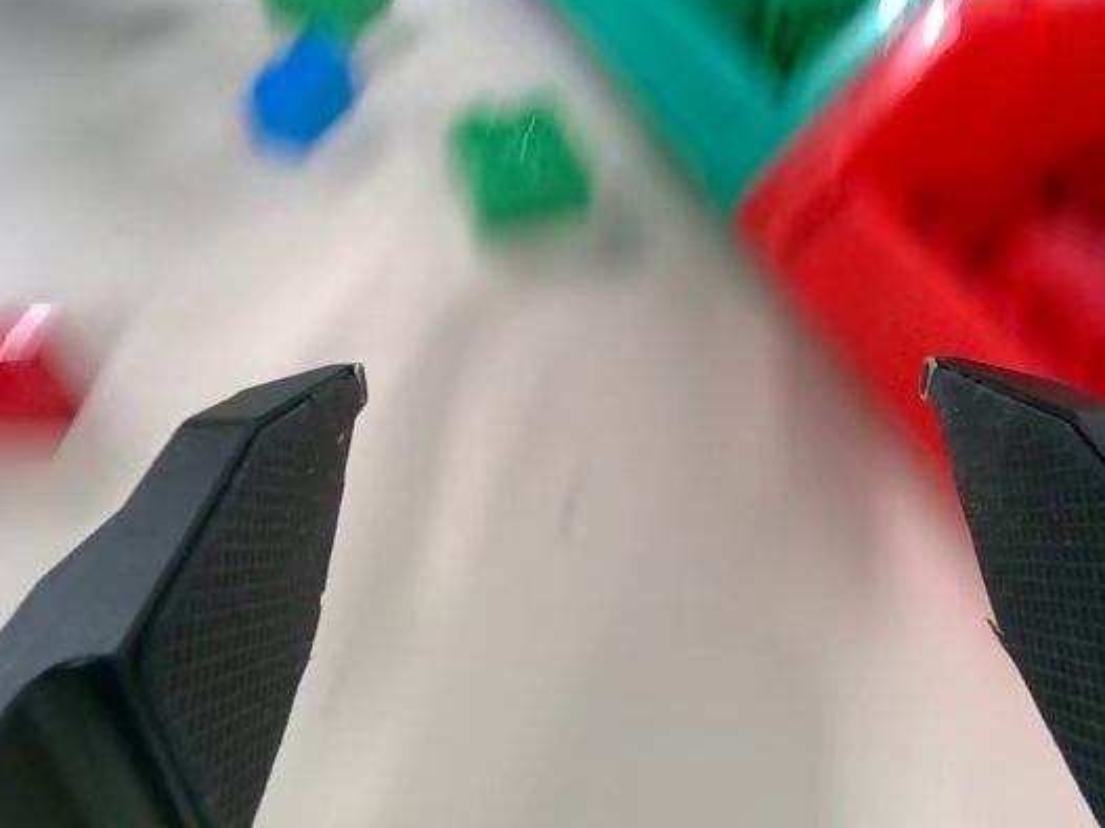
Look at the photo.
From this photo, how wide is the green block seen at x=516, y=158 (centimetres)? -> 3.1 centimetres
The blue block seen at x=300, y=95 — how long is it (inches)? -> 1.4 inches
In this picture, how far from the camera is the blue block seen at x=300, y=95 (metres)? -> 0.233 metres
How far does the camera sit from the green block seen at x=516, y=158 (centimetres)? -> 21.9 centimetres
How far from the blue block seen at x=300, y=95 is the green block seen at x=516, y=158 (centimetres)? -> 6.7 centimetres
